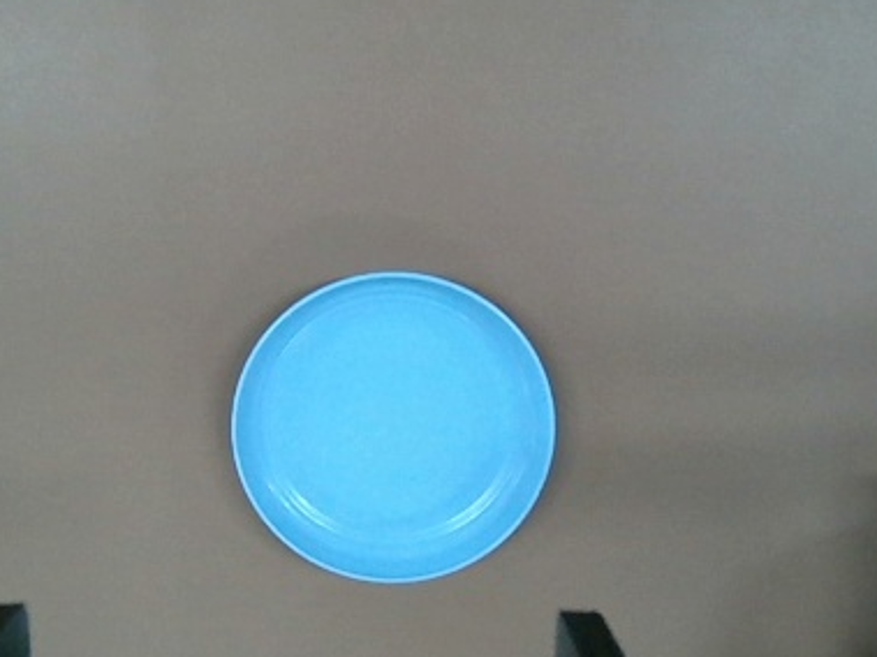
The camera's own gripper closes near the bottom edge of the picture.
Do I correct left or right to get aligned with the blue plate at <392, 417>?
right

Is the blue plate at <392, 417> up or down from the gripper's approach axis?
down

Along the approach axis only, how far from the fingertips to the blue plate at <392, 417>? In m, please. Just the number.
0.398

